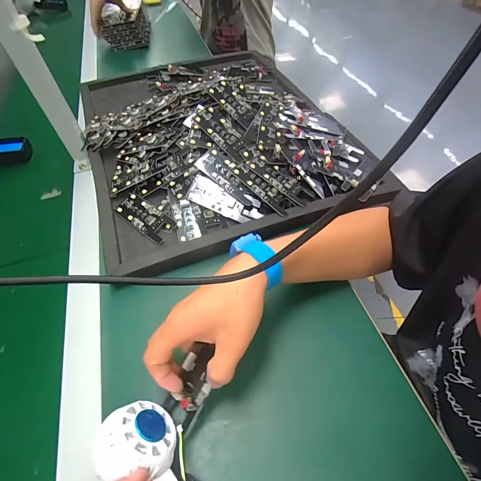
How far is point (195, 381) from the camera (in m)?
0.284
